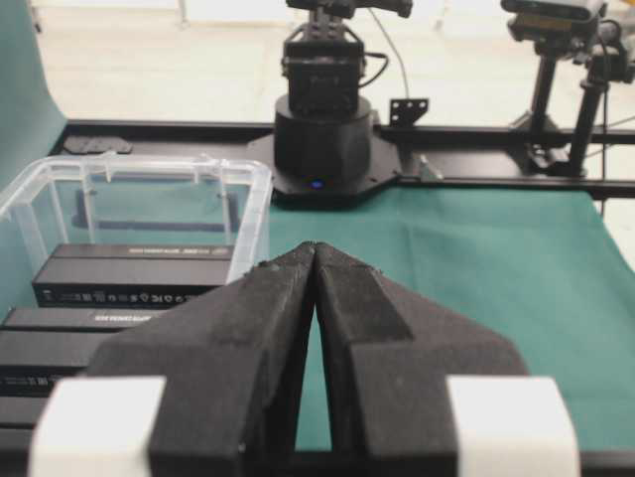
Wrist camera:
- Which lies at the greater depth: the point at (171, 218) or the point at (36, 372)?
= point at (171, 218)
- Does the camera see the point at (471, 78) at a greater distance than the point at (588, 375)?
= Yes.
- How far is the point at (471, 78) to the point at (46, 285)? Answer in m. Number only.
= 2.79
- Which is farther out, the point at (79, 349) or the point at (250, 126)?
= point at (250, 126)
